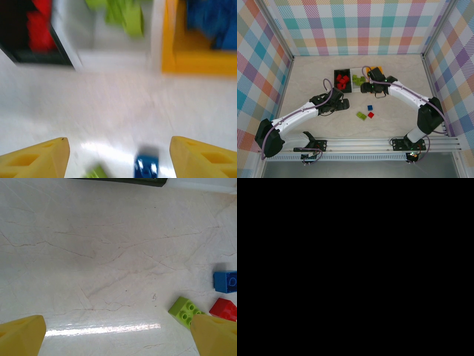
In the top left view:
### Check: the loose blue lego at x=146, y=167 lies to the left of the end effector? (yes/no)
no

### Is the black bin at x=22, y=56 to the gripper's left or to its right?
left

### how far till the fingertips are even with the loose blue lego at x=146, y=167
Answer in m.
0.060 metres

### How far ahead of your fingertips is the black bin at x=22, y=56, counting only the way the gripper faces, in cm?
16.1 centimetres

